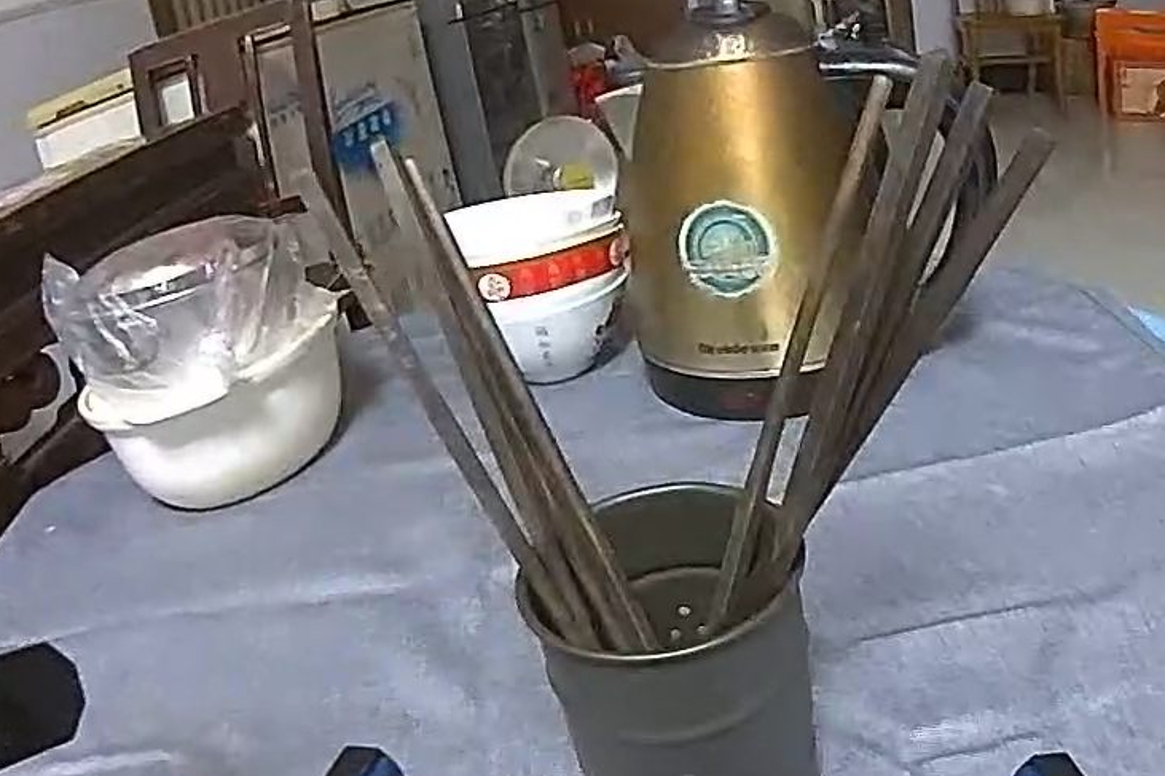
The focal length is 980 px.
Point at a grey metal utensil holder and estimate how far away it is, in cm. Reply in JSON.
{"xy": [694, 741], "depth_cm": 25.8}
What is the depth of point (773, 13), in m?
0.481
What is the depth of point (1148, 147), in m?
3.144
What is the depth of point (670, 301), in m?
0.526
